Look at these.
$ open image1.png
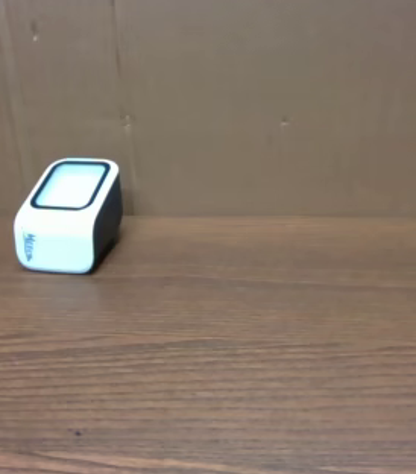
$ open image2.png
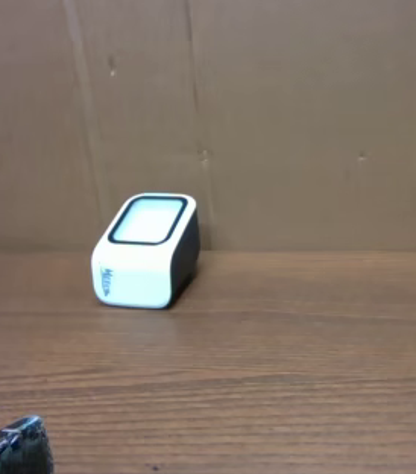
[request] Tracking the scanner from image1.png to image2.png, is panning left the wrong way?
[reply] yes
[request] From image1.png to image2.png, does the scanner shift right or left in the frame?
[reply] right
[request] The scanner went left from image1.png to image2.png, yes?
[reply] no
